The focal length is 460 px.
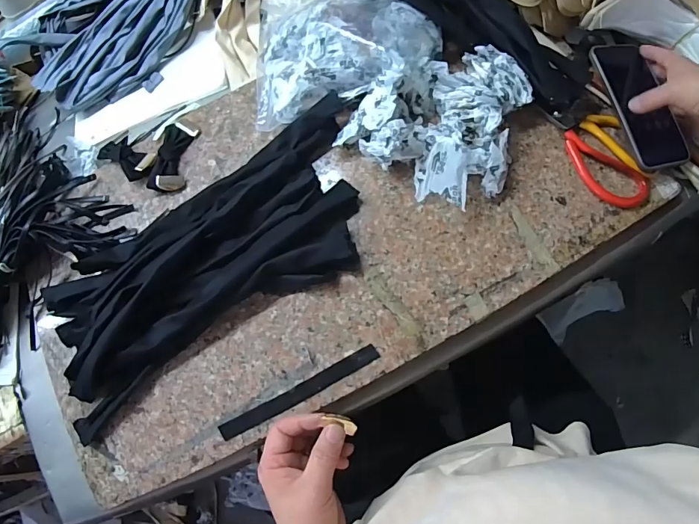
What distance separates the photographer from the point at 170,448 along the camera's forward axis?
1.223 ft

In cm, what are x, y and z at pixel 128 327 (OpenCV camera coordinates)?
(-19.4, 5.7, 36.6)

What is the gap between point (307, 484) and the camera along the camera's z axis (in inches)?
12.05

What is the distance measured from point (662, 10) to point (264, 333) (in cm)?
53.6

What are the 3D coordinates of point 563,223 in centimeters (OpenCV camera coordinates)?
(20.1, -3.6, 40.1)

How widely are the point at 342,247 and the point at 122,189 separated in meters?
0.26

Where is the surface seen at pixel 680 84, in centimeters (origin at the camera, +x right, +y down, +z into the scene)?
(30.9, -17.1, 33.0)

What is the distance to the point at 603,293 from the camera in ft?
3.35

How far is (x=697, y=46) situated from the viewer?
369 millimetres

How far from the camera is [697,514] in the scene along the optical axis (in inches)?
5.77

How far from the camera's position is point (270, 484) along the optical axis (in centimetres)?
32.0

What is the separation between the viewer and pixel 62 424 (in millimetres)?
386

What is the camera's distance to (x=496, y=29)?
0.41 meters

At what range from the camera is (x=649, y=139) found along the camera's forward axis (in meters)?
0.39

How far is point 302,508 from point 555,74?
0.45m
